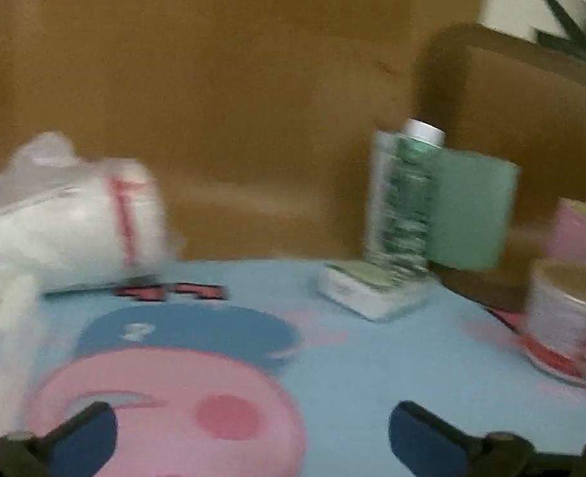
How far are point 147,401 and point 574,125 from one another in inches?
19.49

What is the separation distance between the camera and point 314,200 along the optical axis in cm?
43.6

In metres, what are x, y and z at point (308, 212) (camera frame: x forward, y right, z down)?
(0.437, 0.014, -0.024)

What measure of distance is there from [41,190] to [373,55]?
29.7cm

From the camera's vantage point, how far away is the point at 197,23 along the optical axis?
1.166 feet

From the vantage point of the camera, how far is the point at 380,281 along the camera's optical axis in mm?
318

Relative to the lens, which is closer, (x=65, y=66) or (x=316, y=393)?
(x=316, y=393)

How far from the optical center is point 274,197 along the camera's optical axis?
42.5 cm

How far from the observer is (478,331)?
297 mm

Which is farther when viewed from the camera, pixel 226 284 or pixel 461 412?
pixel 226 284

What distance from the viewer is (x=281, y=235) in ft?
1.424

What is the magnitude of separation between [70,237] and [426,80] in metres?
0.337

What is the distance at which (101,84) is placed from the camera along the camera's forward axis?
35.5cm

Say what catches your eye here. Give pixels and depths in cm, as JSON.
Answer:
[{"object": "small white box", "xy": [376, 286], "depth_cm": 30.8}, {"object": "round tin", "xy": [579, 323], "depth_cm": 23.3}, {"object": "green box", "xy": [438, 203], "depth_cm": 38.8}, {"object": "cartoon-pig cloth", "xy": [184, 408], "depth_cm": 20.0}]

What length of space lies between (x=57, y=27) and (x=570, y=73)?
19.74 inches

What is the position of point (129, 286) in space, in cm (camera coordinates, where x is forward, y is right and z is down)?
(31.2, -11.3, 3.2)

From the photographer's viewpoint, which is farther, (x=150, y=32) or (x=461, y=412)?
(x=150, y=32)

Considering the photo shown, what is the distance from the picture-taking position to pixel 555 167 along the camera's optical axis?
0.458 metres
